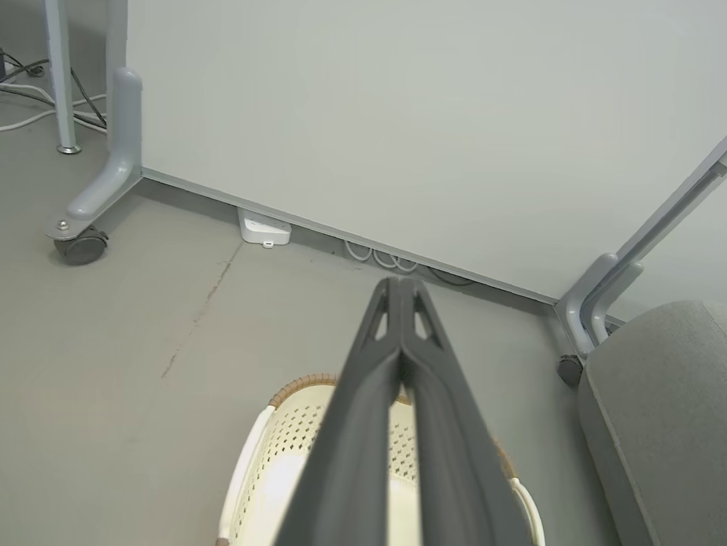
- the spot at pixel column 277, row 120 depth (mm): 642
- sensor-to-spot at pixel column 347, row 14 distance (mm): 532
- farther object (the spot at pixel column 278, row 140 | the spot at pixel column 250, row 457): spot at pixel column 278, row 140
